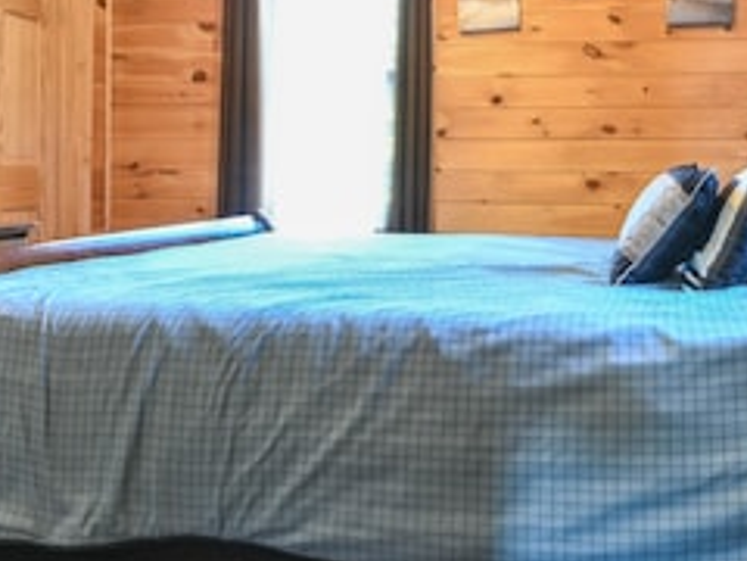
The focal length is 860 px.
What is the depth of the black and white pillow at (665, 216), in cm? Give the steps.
Edges: (692, 164), (644, 284)
Actual size ≈ 25.9 cm
Apparent size = sqrt((692 - 644)^2 + (284 - 164)^2) = 129 px
Distance = focal length * actual size / apparent size = 860 * 25.9 / 129 = 172.7 cm
